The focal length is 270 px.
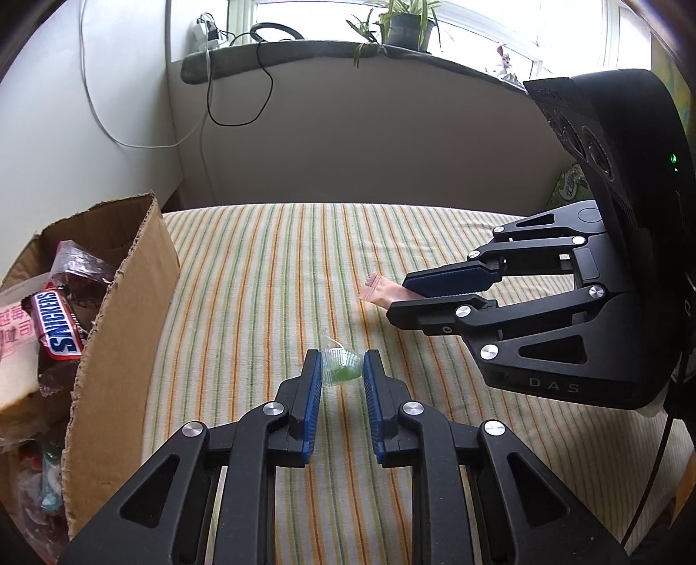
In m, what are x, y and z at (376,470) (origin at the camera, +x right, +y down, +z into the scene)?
(0.015, 0.083, 0.102)

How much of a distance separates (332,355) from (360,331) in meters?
0.04

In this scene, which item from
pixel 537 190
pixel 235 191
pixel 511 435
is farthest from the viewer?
pixel 537 190

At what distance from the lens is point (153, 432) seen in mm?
98

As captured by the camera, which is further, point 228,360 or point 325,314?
point 325,314

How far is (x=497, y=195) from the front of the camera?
65.6cm

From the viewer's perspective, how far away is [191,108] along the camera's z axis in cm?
41.4

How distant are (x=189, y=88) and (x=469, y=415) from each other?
26.91 inches

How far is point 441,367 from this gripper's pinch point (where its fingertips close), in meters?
0.06

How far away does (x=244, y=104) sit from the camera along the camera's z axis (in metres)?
0.44

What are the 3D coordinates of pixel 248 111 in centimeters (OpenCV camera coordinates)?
(-20.1, -37.7, 45.0)

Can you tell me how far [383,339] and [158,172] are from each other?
1.850ft

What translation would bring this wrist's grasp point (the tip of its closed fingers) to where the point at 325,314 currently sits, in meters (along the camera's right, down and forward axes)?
(-0.010, -0.020, 0.028)

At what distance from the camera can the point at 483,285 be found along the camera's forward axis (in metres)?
0.13

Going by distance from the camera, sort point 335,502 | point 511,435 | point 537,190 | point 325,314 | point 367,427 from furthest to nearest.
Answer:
point 537,190 > point 325,314 > point 367,427 > point 335,502 > point 511,435

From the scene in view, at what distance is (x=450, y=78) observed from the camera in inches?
16.68

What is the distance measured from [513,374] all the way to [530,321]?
0.92 inches

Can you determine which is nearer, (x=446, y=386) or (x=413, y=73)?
(x=446, y=386)

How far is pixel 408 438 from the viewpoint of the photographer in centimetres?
6.9

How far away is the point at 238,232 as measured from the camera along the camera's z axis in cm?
20.3

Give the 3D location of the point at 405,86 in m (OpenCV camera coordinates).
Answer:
(0.134, -0.434, 0.440)

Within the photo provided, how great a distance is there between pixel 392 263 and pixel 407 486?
0.486ft

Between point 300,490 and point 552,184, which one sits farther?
point 552,184

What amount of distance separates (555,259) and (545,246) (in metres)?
0.01

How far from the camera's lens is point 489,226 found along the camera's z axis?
245 mm

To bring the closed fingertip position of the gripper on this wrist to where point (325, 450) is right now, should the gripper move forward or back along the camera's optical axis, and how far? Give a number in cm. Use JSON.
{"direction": "back", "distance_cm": 2.3}

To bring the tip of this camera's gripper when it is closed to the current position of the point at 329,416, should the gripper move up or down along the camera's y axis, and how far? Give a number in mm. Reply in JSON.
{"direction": "down", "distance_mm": 27}
